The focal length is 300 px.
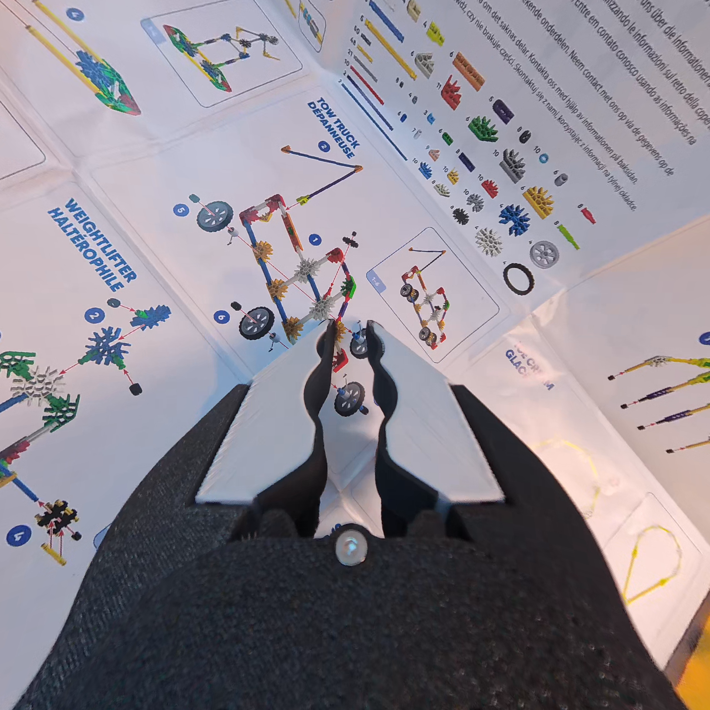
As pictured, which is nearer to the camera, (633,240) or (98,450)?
(98,450)

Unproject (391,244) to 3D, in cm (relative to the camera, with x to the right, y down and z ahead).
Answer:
(2.1, -6.4, 17.2)

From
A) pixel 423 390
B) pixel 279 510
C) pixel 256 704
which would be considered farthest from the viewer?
pixel 423 390

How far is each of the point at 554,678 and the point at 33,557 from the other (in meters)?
0.16

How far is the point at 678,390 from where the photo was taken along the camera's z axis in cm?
15.9

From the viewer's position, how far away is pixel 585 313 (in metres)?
0.17

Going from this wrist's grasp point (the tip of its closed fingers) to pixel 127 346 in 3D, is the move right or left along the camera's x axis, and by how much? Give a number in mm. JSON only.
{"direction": "left", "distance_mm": 97}

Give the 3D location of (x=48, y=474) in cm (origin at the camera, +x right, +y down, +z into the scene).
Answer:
(-11.5, 4.5, 11.2)

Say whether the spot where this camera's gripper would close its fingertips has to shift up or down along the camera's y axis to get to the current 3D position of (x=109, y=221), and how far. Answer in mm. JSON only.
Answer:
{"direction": "up", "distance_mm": 46}

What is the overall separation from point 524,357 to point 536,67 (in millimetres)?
138

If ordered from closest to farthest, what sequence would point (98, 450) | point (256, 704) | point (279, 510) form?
1. point (256, 704)
2. point (279, 510)
3. point (98, 450)

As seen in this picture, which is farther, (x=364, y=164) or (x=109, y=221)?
(x=364, y=164)

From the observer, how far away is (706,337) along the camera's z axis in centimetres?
14.5

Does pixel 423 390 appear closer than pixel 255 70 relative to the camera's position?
Yes

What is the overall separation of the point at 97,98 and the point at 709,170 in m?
0.27

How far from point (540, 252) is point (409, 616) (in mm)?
187

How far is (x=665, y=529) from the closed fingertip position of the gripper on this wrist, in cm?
22.3

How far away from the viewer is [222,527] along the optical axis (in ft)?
0.19

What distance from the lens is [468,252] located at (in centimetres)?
18.2

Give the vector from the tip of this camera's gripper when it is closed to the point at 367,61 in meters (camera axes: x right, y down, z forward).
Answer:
(0.007, -0.148, 0.013)

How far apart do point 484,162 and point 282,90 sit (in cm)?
12.2

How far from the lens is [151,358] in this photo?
12.9 centimetres

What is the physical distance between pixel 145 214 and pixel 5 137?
2.41 inches

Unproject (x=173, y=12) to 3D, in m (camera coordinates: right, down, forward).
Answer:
(-0.098, -0.185, 0.160)

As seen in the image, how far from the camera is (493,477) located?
0.07 m

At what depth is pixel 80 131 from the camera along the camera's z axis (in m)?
0.14

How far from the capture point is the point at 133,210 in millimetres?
138
